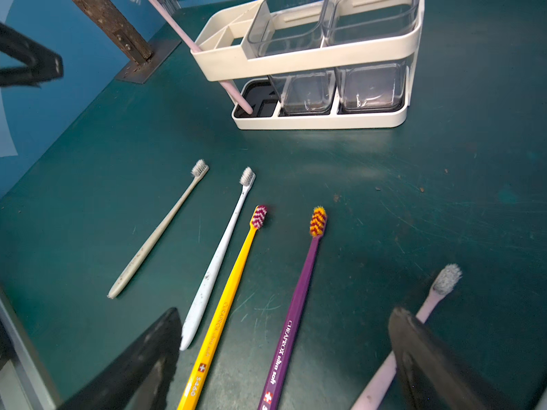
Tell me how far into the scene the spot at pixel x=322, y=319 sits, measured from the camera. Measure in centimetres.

Approximately 19.8 centimetres.

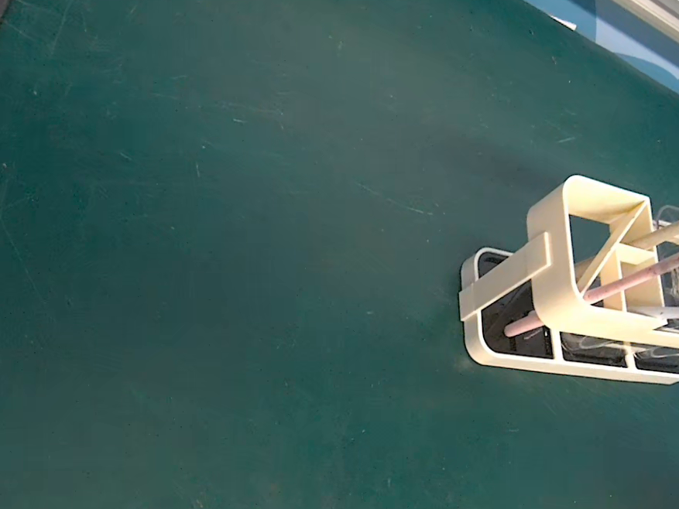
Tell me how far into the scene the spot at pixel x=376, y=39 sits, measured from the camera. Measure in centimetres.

Approximately 43.7 centimetres.

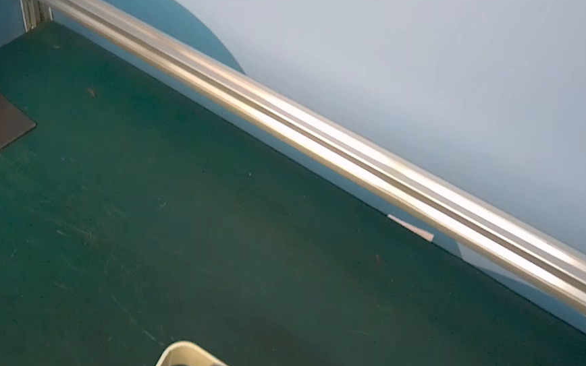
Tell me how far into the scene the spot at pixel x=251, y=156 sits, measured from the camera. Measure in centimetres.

Approximately 56.5 centimetres.

